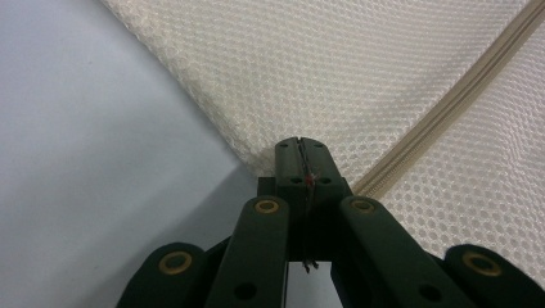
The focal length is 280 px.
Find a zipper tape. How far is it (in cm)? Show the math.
Location: (452, 108)
Edge pixels: (447, 93), (464, 110)
Size in the image = √((464 − 447)² + (110 − 93)²) = 24 px
Physical size ≈ 1.2 cm
Distance from the camera = focal length × physical size / size in the image = 280 × 1.2 / 24 = 14.0 cm
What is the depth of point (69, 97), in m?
0.108
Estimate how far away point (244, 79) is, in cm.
12.1
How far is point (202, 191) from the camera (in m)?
0.107
